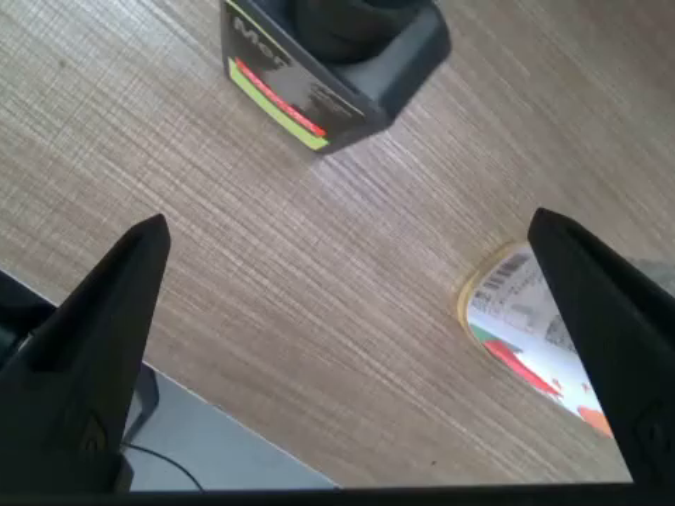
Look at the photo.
How far from the camera would you say the surface at (650, 58) is in cm? It's roughly 26.2 cm from the lens.
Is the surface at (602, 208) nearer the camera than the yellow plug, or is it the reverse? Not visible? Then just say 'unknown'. unknown
For this image, determine the depth of the small barcoded tub. Give it in cm. Not visible? Then just say 'unknown'. 19.4 cm or so.
